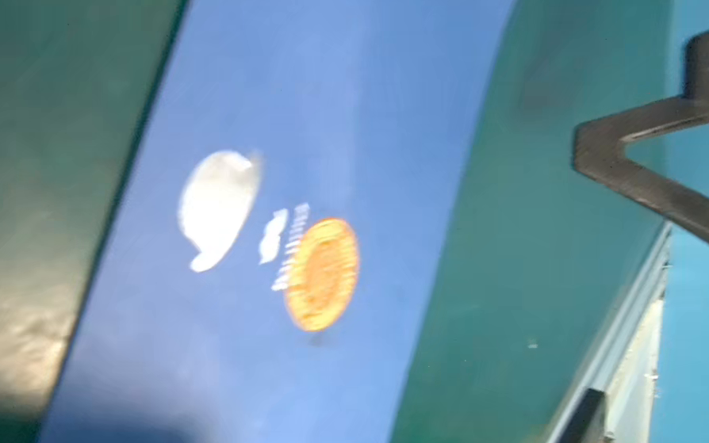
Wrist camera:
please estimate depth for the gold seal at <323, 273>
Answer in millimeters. Roughly 127 millimeters.
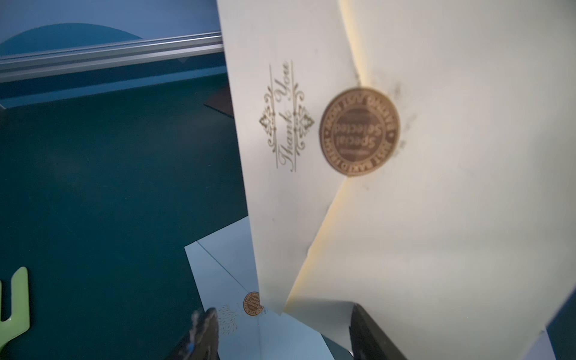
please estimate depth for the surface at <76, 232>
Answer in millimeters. Roughly 290 millimeters.
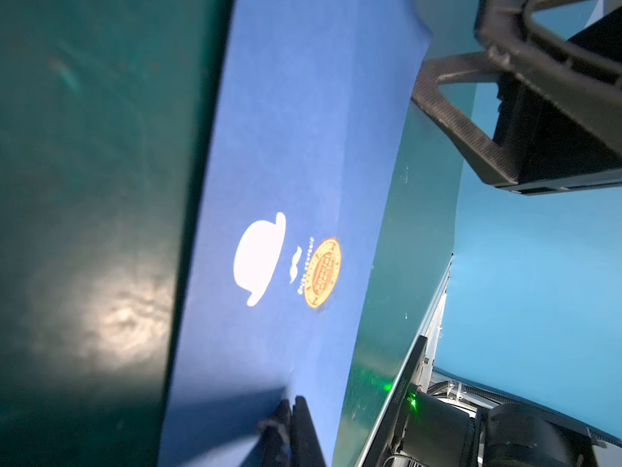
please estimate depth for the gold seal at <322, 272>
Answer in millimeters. Roughly 94 millimeters.
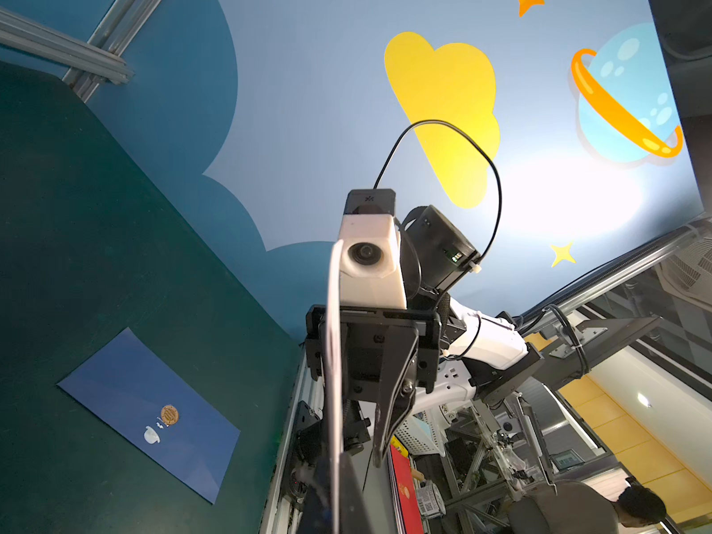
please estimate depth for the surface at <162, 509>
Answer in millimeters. Roughly 290 millimeters.
